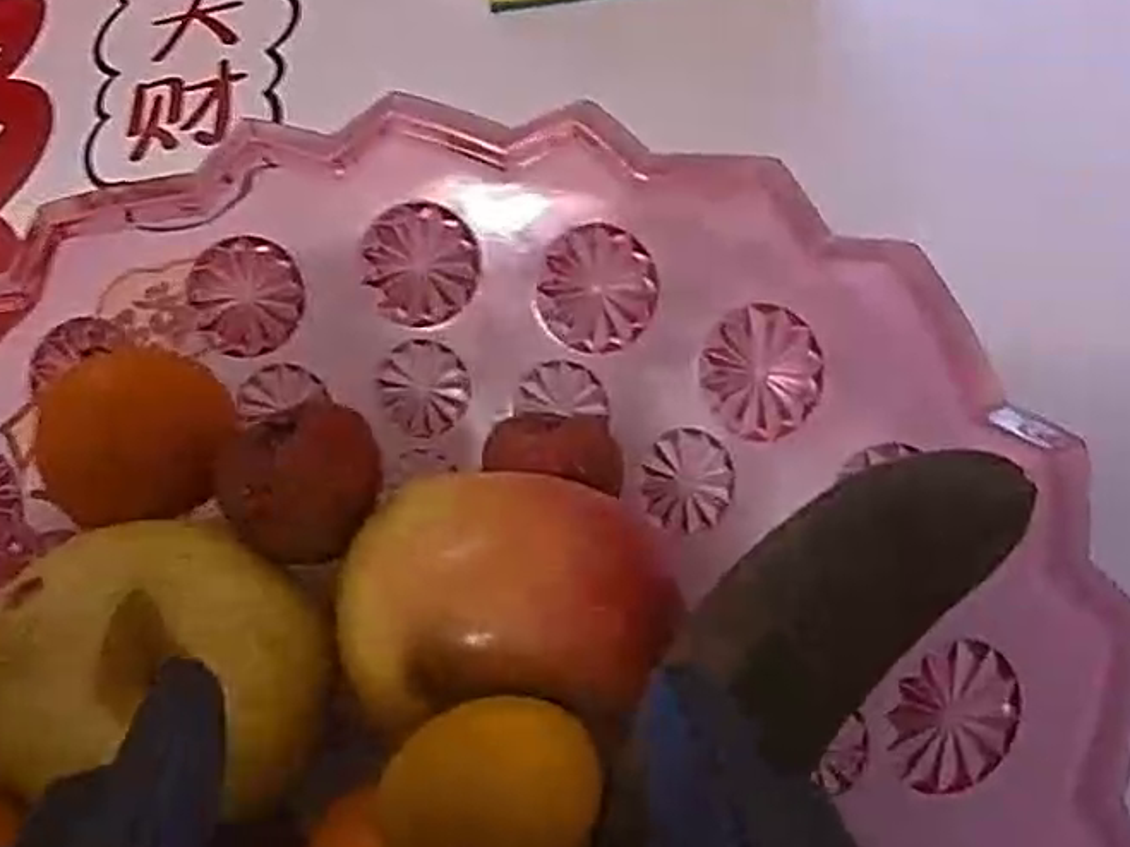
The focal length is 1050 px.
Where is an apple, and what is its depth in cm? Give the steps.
Pixel: (489, 580)
Edges: (336, 610), (676, 591)
Size in pixels = sqrt((676 - 336)^2 + (610 - 591)^2) = 341 px
True size ≈ 6.0 cm
Distance = focal length * true size / size in pixels = 1050 * 6.0 / 341 = 18.5 cm
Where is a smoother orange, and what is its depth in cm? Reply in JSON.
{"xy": [136, 426], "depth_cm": 20.7}
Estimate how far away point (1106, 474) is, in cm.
23.5
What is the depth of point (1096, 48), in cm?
32.5
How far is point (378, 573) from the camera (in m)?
0.184
